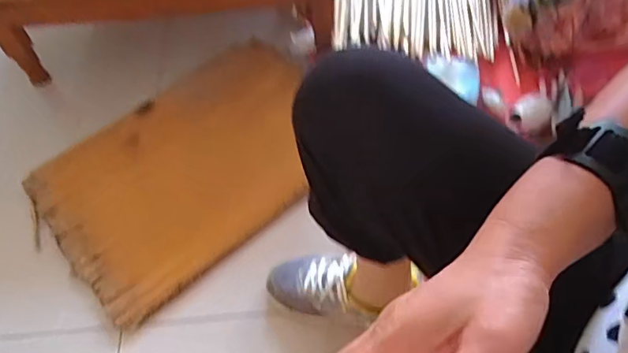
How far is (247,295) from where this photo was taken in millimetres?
783

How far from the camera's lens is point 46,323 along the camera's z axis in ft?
2.530

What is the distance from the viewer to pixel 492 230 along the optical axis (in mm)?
270

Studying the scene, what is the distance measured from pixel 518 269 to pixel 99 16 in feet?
3.217

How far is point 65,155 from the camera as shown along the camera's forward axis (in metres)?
0.962

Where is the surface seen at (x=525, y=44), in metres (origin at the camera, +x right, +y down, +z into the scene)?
(0.440, -0.274, 1.014)

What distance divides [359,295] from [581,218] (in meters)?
0.438

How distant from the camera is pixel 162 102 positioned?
3.322 ft

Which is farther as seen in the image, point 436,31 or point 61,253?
point 436,31

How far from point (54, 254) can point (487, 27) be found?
3.310 feet

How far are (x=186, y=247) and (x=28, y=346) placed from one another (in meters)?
0.276

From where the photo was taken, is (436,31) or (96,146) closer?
(96,146)

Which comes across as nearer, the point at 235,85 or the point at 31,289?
the point at 31,289

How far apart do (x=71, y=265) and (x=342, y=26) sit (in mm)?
739

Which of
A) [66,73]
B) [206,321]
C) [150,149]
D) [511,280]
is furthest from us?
[66,73]

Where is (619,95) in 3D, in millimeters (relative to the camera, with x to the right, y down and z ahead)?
(196, -52, 313)

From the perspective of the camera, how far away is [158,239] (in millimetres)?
830

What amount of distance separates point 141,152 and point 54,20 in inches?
12.24

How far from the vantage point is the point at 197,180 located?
2.937 feet

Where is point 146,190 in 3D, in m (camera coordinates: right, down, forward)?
(-0.301, 0.025, 0.878)

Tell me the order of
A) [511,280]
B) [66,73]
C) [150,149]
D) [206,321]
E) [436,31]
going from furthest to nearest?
[436,31], [66,73], [150,149], [206,321], [511,280]

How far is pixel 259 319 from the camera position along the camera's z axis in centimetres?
77.3

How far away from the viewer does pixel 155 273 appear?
80.0 cm
